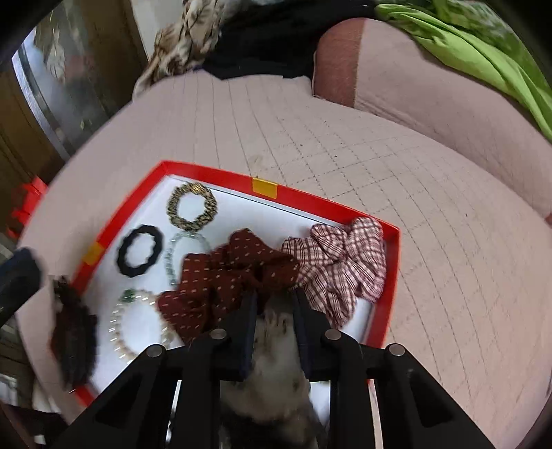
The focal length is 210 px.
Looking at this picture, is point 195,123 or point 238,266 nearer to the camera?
point 238,266

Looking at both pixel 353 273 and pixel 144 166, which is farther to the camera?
pixel 144 166

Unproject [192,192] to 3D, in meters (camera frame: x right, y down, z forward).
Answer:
(-0.085, -0.049, 0.211)

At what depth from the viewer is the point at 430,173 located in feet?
0.74

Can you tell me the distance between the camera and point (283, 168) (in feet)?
0.77

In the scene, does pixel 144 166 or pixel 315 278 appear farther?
pixel 144 166

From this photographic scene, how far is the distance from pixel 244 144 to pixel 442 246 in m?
0.28

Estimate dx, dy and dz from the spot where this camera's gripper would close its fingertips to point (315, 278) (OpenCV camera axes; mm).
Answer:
(27, -11, 4)

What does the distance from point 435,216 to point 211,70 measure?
600mm

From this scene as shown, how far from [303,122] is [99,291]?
0.35m

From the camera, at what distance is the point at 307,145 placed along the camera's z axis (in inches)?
10.10

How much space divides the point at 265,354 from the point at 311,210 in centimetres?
12.8

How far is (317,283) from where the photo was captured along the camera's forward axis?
0.431 ft

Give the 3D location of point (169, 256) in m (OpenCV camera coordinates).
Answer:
(-0.094, 0.016, 0.177)

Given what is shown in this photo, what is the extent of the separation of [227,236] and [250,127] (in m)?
0.19

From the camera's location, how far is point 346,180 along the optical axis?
0.724 ft

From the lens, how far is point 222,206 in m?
0.20

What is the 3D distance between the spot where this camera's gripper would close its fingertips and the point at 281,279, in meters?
0.01

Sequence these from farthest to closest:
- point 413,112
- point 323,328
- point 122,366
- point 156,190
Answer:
point 413,112 > point 156,190 > point 122,366 > point 323,328

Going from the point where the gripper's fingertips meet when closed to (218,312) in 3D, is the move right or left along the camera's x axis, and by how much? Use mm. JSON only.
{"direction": "left", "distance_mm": 32}

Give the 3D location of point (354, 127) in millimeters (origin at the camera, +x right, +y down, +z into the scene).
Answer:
(128, -173, 281)

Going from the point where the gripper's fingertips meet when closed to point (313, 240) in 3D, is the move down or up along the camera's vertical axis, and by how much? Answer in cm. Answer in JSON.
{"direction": "up", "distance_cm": 3.5}

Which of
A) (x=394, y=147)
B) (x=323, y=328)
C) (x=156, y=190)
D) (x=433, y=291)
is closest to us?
(x=323, y=328)

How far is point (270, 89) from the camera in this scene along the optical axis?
0.35 m

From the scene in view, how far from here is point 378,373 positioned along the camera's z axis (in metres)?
0.06

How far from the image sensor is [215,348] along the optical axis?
6.8cm

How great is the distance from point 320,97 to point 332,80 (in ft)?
0.15
